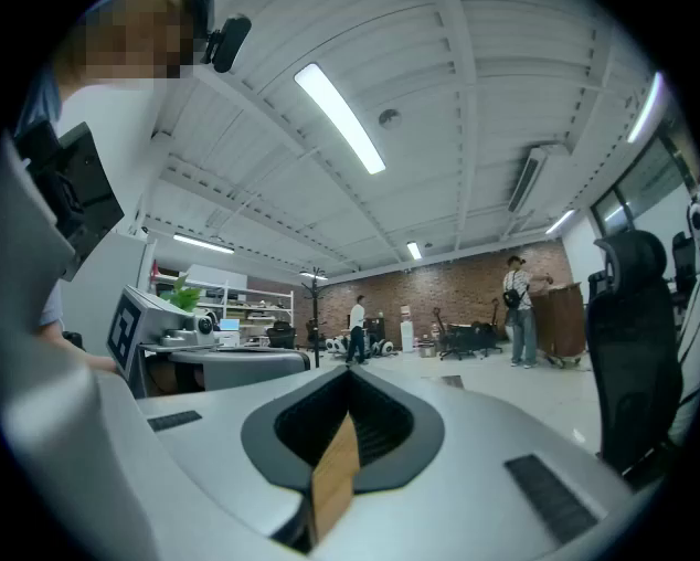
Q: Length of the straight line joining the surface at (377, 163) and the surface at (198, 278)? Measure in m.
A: roughly 4.88 metres
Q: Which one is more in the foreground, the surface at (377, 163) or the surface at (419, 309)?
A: the surface at (377, 163)
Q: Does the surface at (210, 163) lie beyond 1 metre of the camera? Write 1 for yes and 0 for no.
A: 1
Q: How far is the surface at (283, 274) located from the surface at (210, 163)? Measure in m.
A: roughly 3.48 metres
